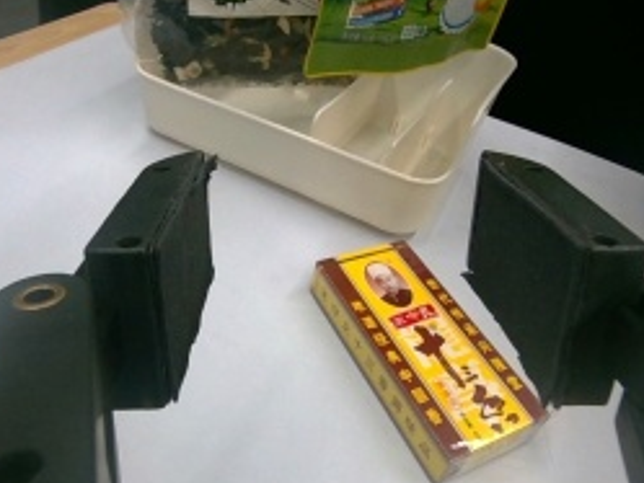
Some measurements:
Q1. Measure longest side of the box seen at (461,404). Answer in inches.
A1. Estimated 4.7 inches.

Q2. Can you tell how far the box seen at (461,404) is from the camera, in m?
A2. The depth is 0.247 metres.

